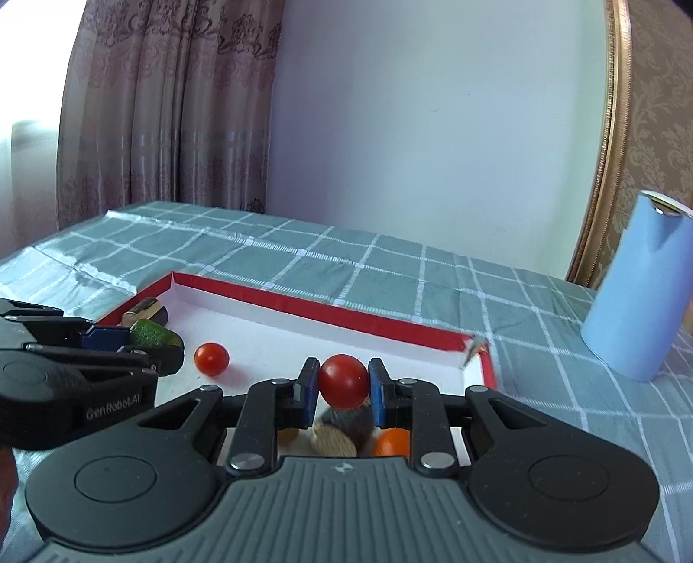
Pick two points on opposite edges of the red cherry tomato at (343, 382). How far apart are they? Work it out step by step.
Physical span ~ 2.4 cm
Edges: (343, 354), (343, 409)
Span in pixels = 409 - 354 = 55 px
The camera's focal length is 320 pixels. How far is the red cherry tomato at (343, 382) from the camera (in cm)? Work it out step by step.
Distance = focal length * physical span / span in pixels = 320 * 2.4 / 55 = 14.0 cm
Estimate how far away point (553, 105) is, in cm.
71.3
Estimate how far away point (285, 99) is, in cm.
115.1
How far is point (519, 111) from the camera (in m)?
0.781
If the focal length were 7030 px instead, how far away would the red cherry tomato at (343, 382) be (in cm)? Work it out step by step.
Distance = focal length * physical span / span in pixels = 7030 * 2.4 / 55 = 306.8 cm
